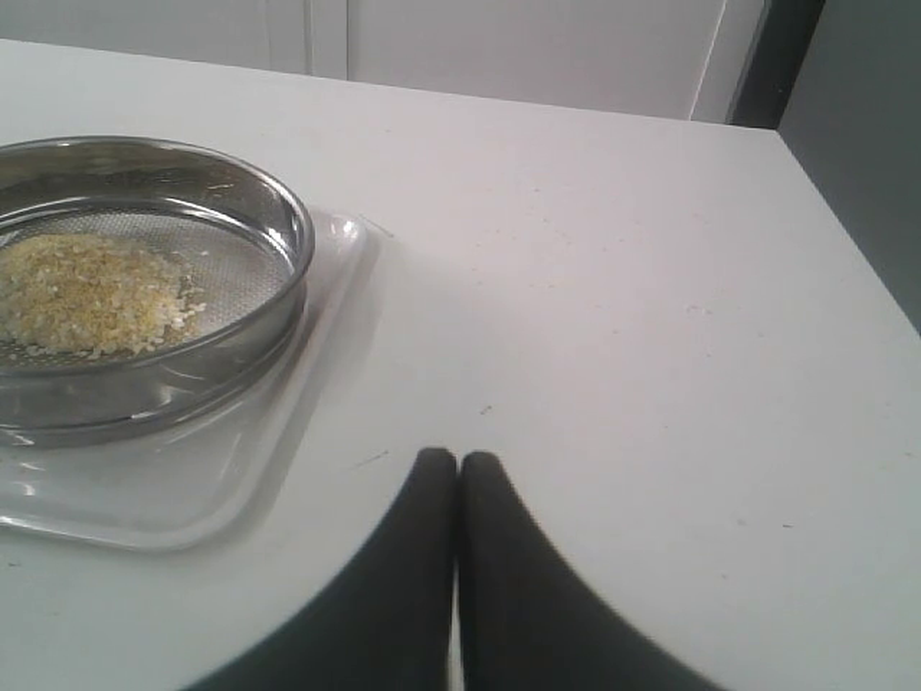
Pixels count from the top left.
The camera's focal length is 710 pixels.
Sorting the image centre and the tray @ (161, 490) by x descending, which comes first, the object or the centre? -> The centre.
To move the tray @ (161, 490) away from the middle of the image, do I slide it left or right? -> Left.
